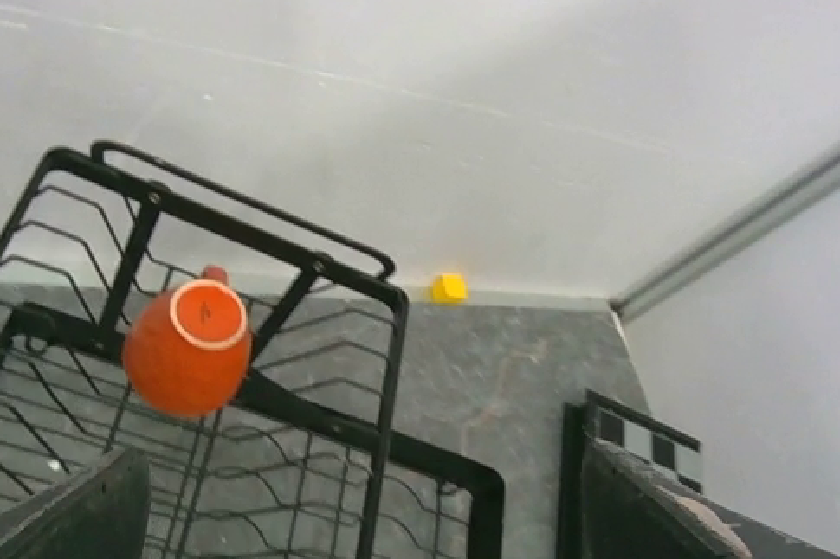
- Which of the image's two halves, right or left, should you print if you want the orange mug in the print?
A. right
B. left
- B.
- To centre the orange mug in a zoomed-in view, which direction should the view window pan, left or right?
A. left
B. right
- A.
